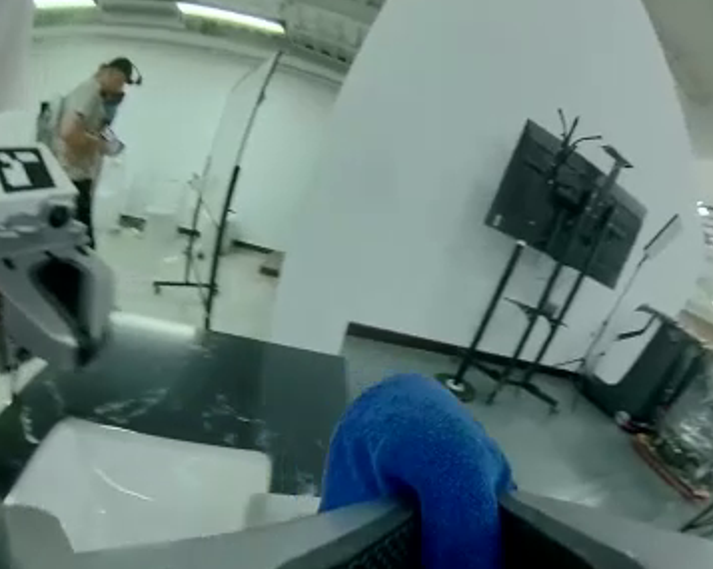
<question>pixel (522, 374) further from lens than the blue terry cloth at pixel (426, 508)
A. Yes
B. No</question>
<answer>A</answer>
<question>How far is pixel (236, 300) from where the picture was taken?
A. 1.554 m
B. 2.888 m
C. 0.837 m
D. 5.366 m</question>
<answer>B</answer>
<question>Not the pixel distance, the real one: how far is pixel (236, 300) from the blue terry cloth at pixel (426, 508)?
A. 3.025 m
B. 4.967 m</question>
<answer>A</answer>
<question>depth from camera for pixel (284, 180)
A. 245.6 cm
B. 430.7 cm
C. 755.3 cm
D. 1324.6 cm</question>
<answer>B</answer>
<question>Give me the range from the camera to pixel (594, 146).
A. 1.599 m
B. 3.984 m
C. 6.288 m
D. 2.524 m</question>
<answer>A</answer>
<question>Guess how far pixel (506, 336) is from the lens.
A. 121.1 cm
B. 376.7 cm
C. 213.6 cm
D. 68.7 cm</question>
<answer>C</answer>
